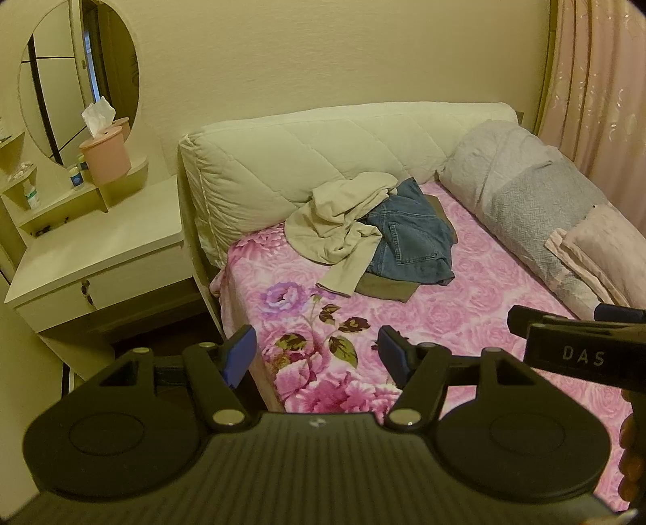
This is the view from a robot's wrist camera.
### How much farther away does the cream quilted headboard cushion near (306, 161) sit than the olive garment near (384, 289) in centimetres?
It's 12.8cm deeper.

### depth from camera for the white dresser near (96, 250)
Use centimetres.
57.8cm.

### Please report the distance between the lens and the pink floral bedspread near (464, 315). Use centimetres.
The pink floral bedspread near (464, 315) sits about 57.3cm away.

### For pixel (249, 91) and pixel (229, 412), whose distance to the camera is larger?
That would be pixel (249, 91).

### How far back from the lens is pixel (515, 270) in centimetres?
Approximately 65.7cm.

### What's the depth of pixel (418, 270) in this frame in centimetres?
That's 64.5cm.

